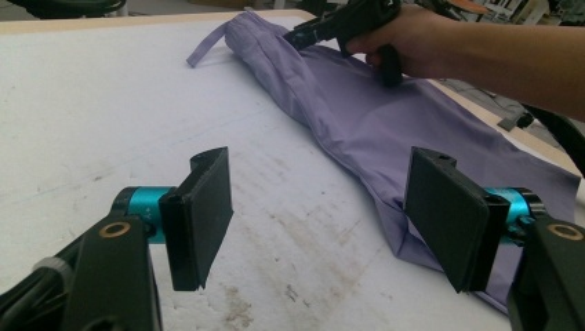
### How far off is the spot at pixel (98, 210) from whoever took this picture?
Roughly 17.2 centimeters from the viewpoint.

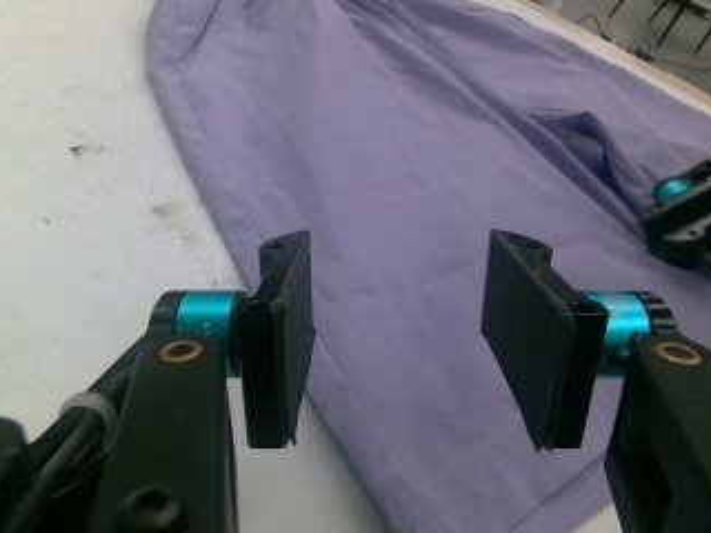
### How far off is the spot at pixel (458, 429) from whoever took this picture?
Roughly 15.5 centimeters from the viewpoint.

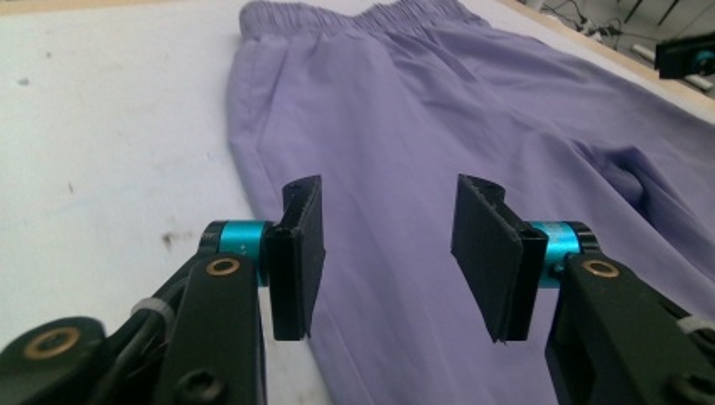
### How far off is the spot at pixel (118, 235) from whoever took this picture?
Roughly 16.4 centimeters from the viewpoint.

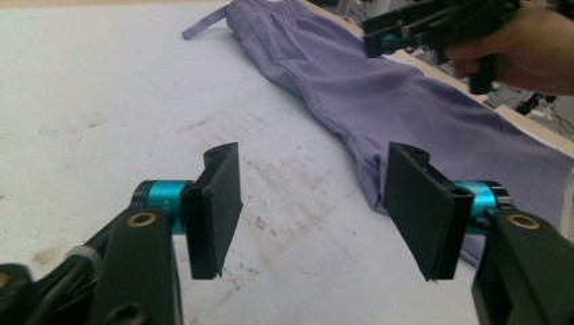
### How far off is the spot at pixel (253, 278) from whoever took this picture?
Roughly 15.4 centimeters from the viewpoint.

